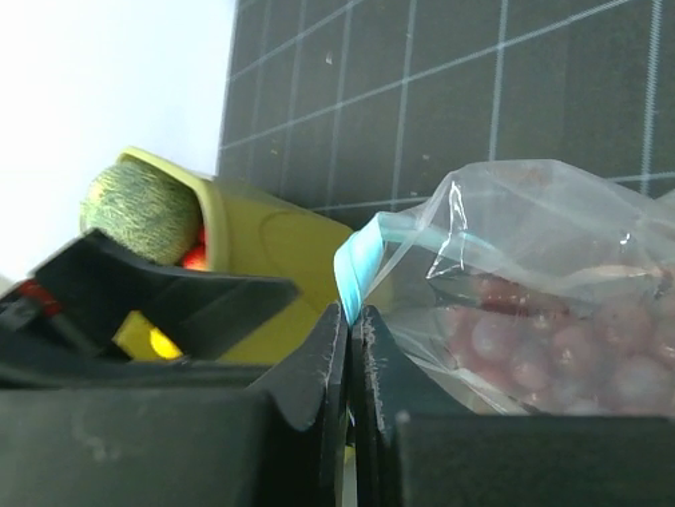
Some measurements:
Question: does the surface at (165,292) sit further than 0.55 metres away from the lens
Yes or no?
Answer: no

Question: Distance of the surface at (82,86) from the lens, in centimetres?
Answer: 75.0 centimetres

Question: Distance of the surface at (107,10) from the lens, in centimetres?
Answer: 76.4 centimetres

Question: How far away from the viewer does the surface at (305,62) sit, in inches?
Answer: 24.1 inches

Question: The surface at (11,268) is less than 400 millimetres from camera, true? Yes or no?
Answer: no

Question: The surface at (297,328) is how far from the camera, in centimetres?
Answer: 38.1 centimetres

